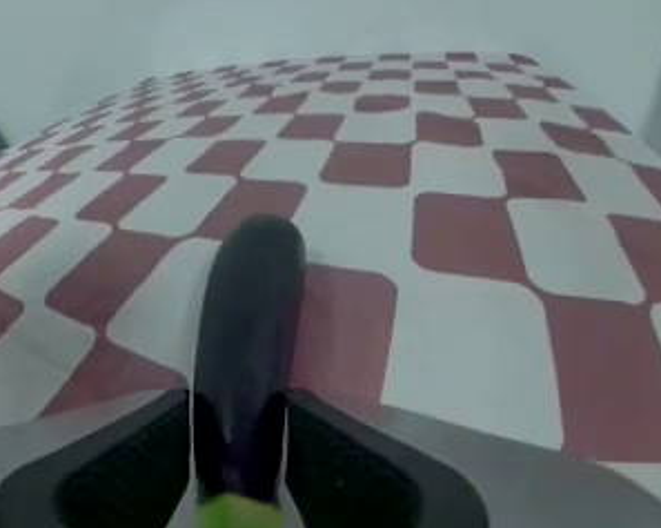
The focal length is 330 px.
[request] How far into the scene is point x=261, y=330, counting from the camera? No need to be exact.
[reply] About 12 cm.
[request] At which pixel can you see an eggplant, and how far away, in centimetres? Don't guess: give "none" if it isn't shown.
[reply] x=252, y=326, 12 cm
[request] Compute the depth of point x=297, y=150 in camera coordinates. No need to be exact.
[reply] Close to 31 cm.
